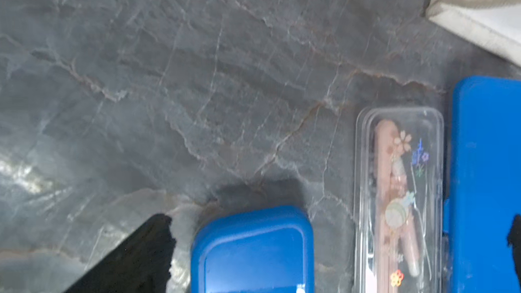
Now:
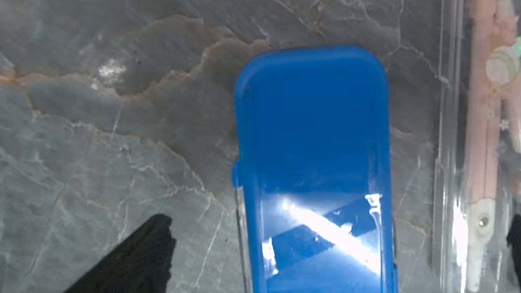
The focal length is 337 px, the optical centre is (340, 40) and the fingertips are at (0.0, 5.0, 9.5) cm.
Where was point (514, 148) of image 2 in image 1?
[409, 274]
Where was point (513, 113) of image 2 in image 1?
[406, 248]
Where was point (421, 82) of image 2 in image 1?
[340, 224]
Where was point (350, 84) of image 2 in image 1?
[284, 240]
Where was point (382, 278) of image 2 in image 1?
out of view
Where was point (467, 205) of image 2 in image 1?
out of view
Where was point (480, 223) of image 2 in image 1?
out of view
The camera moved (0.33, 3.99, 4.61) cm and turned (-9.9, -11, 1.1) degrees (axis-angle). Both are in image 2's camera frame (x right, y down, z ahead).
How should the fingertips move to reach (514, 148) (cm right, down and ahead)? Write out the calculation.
In image 1: (409, 274)
Lens distortion: small, but non-square pixels can throw off triangulation
Estimated depth ≈ 12.8 cm
Right of the camera ≈ 6.6 cm
Down from the camera ≈ 3.8 cm
From the fingertips = (right, down, depth) - fingertips = (6.6, 3.8, 12.8) - (0.0, 5.0, 9.5) = (6.6, -1.2, 3.3) cm
Between the fingers? no
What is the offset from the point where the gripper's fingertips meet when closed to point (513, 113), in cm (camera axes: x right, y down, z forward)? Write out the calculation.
In image 1: (406, 248)
Lens distortion: small, but non-square pixels can throw off triangulation
Estimated depth ≈ 12.6 cm
Right of the camera = (x - centre x) * depth / focal length = (513 - 340) * 12.6 / 337 = 6.5 cm
Down from the camera = (y - centre y) * depth / focal length = (113 - 40) * 12.6 / 337 = 2.7 cm
From the fingertips = (right, down, depth) - fingertips = (6.5, 2.7, 12.6) - (0.0, 5.0, 9.5) = (6.5, -2.3, 3.1) cm
Between the fingers? no
